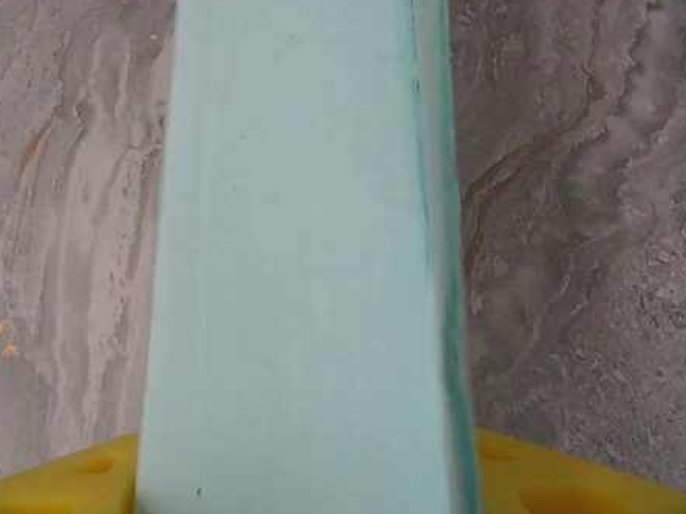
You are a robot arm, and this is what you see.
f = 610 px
The distance between the lens and pixel x=240, y=213 is 8.2cm.
The range from the camera to pixel x=461, y=236 is 20.2cm.
Of pixel x=237, y=360 and pixel x=51, y=210, the lower depth value goes to pixel x=237, y=360.
As for pixel x=552, y=294 and pixel x=424, y=173, the farther away is pixel x=552, y=294.
The direct distance between pixel x=552, y=294 and pixel x=637, y=87 works out to 9.2cm.
The actual distance between pixel x=240, y=213 and pixel x=51, y=210 is close to 12.6cm.
